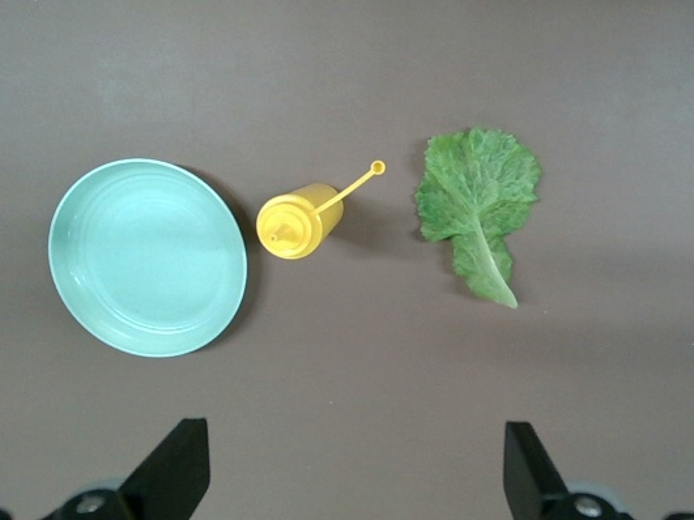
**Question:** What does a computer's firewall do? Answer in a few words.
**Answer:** Filters network traffic

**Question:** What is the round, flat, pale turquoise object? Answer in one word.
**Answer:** Plate

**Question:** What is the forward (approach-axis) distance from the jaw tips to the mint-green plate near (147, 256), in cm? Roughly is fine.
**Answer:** 35 centimeters

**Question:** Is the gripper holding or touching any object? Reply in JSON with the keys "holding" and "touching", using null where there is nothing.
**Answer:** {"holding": null, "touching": null}

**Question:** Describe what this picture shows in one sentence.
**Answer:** A mint-green plate, a yellow squeeze bottle and a green lettuce leaf lie on a plain grey-brown surface, with two black gripper fingers at the bottom edge.

